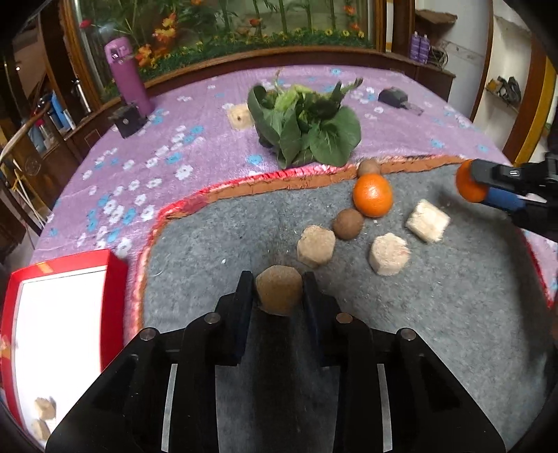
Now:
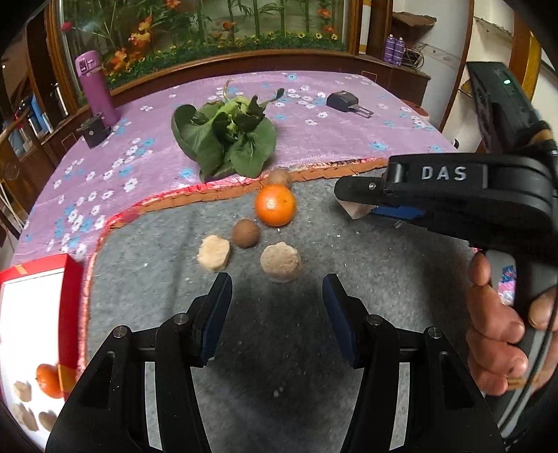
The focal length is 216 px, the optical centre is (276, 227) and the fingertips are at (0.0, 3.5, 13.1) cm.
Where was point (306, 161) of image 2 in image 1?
[383, 154]
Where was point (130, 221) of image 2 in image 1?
[196, 210]
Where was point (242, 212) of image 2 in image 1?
[335, 202]
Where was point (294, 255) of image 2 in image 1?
[404, 246]
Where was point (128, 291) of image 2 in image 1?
[200, 294]
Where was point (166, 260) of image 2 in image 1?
[256, 255]
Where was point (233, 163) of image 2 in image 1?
[312, 151]
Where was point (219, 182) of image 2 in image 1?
[302, 169]
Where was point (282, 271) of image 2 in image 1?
[396, 264]
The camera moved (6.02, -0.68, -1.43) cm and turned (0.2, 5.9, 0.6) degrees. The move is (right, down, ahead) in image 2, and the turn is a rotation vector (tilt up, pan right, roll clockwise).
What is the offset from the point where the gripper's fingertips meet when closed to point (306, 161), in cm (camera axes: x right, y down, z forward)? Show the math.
In image 1: (383, 154)
Lens distortion: too large to triangulate
Depth by eye ≈ 22.9 cm
Right of the camera ≈ 3.3 cm
Down from the camera ≈ -7.3 cm
From the fingertips = (right, down, depth) - fingertips = (3.3, -7.3, 22.9) - (0.0, 3.5, 13.1) = (3.3, -10.8, 9.8) cm
Between the fingers? no
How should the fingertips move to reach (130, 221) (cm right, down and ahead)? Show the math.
In image 1: (196, 210)
Lens distortion: too large to triangulate
Depth by eye ≈ 18.0 cm
Right of the camera ≈ -14.6 cm
Down from the camera ≈ -0.7 cm
From the fingertips = (right, down, depth) - fingertips = (-14.6, -0.7, 18.0) - (0.0, 3.5, 13.1) = (-14.6, -4.2, 4.9) cm
Between the fingers? no
